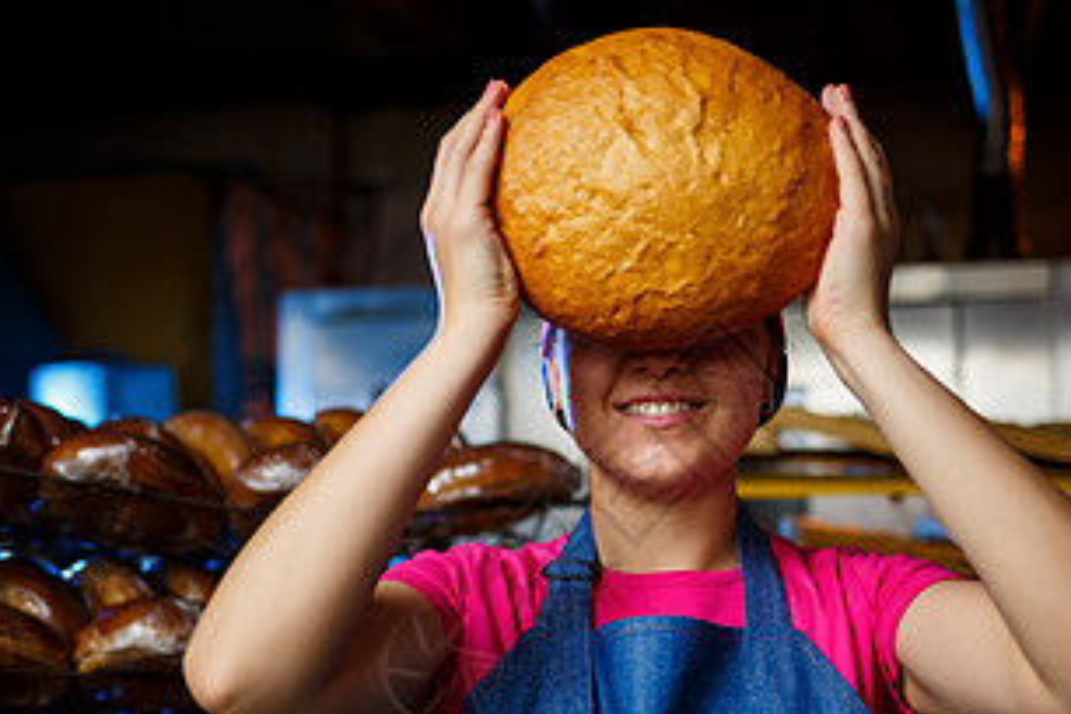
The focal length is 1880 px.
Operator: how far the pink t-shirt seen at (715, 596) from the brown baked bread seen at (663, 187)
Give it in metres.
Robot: 0.33
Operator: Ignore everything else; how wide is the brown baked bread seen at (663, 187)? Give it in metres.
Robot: 0.23
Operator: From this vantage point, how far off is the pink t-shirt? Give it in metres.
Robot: 1.41
